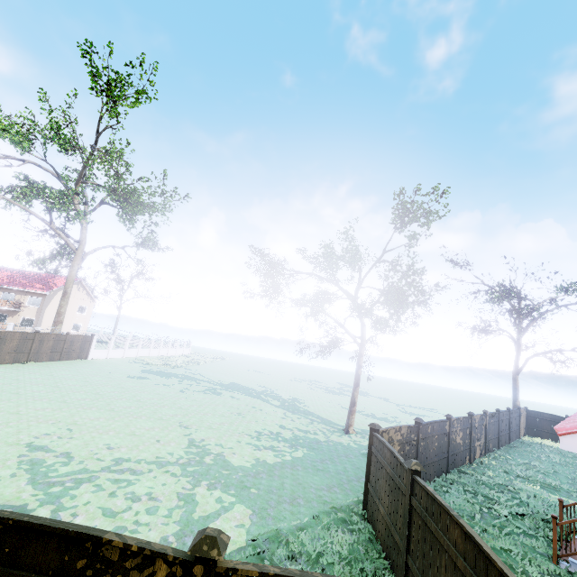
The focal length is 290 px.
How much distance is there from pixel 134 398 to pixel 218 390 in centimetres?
758

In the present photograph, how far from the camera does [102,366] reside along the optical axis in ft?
87.6

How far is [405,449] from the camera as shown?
10250mm

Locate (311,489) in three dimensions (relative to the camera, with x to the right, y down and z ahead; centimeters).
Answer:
(76, 668, 957)

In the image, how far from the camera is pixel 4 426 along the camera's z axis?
34.8 feet

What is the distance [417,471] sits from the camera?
233 inches

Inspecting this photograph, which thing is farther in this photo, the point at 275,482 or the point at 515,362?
the point at 515,362

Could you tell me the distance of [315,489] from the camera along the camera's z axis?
970cm

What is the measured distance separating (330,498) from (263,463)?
114 inches

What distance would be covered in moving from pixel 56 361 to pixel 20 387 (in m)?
10.7

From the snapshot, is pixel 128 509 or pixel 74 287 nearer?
pixel 128 509

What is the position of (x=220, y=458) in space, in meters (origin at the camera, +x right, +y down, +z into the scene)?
(-2.56, 6.40, 10.87)

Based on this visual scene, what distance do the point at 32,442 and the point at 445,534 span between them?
40.6 feet

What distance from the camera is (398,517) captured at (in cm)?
629

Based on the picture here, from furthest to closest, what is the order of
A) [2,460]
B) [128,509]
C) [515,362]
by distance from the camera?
[515,362], [2,460], [128,509]

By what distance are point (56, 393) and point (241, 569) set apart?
715 inches

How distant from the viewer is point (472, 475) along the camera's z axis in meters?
13.1

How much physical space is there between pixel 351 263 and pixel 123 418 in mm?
15410

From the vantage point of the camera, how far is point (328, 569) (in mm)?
6164

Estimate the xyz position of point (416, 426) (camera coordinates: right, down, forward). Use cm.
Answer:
(488, 526, 1096)

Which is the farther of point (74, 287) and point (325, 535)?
point (74, 287)

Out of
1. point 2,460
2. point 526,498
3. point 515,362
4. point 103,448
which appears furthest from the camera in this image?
point 515,362

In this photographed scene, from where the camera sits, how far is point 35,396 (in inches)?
581
